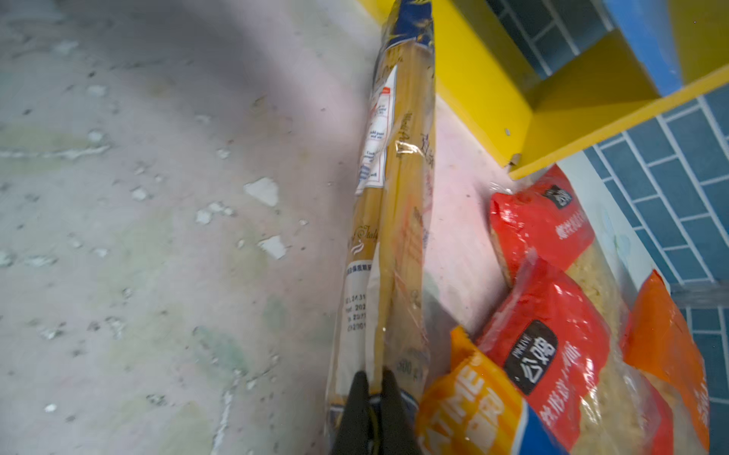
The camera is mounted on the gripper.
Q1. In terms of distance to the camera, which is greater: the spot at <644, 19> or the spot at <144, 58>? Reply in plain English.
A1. the spot at <644, 19>

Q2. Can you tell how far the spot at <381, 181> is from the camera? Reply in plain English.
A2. Depth: 12.7 centimeters.

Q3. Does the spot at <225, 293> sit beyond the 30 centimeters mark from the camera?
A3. nope

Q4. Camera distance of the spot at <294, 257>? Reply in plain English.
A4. Depth: 17.1 centimeters.

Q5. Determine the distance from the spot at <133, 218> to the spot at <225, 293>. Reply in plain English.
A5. I get 5.9 centimeters.

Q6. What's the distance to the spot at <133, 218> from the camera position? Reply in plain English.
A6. Approximately 13.5 centimeters.

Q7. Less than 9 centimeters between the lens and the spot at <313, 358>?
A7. nope

